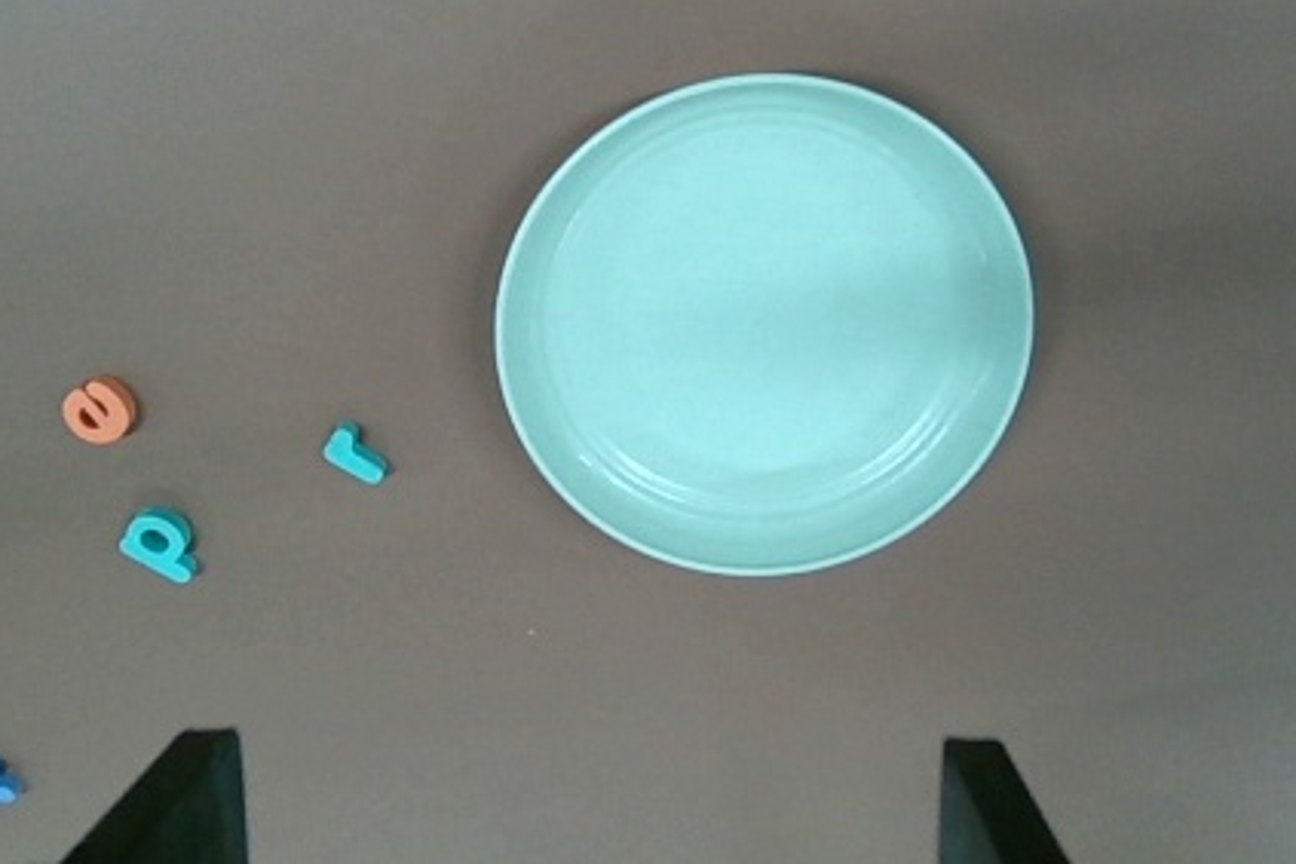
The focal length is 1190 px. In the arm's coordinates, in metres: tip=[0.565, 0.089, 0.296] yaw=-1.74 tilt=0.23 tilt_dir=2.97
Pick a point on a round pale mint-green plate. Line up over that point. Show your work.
Round pale mint-green plate: pixel (767, 298)
Spot straight below the gripper: (642, 225)
Gap right in the picture ~ 0.047 m
Gap up in the picture ~ -0.030 m
Picture right, in the arm's axes = (cos(yaw), sin(yaw)) = (cos(-1.74), sin(-1.74)) = (-0.168, -0.986)
Picture up, in the arm's axes = (-sin(yaw), cos(yaw)) = (0.986, -0.168)
Move = gap right * picture right + gap up * picture up = 0.047 * (-0.168, -0.986) + (-0.030) * (0.986, -0.168) = (-0.037, -0.041) m
Goal = tip + move = (0.565, 0.089) + (-0.037, -0.041) = (0.528, 0.048) m
Length of the move = sqrt((-0.037)**2 + (-0.041)**2) = 0.055 m
Lined up to begin with (within 0.02 m)? 0.055 >= 0.02, so no
